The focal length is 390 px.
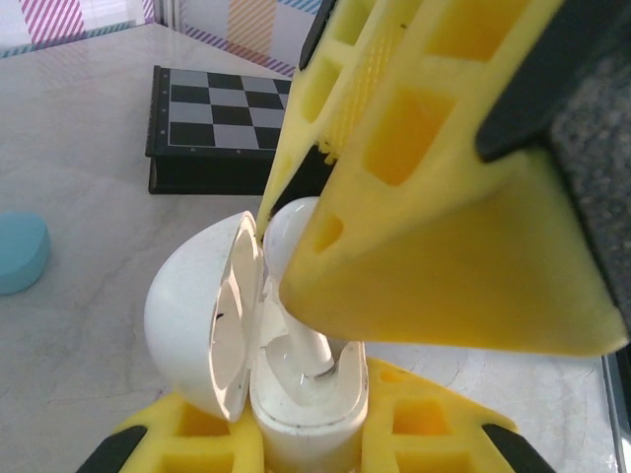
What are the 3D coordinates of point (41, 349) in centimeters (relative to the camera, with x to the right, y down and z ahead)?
(-16.2, 6.7, 23.1)

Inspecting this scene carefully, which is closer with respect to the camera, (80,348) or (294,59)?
(80,348)

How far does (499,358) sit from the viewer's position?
0.298 meters

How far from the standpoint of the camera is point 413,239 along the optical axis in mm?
34

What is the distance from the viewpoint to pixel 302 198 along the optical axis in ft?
0.201

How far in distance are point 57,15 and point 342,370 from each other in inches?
26.77

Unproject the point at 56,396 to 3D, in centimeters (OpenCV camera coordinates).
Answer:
(-14.2, 8.9, 21.5)

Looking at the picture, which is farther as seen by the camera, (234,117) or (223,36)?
(223,36)

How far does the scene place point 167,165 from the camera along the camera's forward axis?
13.17 inches

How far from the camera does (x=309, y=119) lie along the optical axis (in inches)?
2.62

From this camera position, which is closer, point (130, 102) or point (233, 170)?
point (233, 170)

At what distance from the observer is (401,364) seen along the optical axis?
0.905 feet

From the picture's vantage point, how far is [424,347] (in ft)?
0.953

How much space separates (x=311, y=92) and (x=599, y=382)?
1.163ft

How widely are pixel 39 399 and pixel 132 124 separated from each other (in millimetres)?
301

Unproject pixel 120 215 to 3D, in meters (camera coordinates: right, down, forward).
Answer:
(-0.158, -0.019, 0.321)

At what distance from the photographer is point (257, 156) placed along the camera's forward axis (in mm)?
352

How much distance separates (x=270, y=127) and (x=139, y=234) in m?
0.168

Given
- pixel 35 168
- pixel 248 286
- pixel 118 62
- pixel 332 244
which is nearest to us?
pixel 332 244

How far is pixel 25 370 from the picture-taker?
221 millimetres

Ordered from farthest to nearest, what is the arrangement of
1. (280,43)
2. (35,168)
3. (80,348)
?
(280,43) → (35,168) → (80,348)

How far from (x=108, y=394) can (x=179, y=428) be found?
0.196 metres

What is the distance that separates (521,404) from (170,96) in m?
0.416
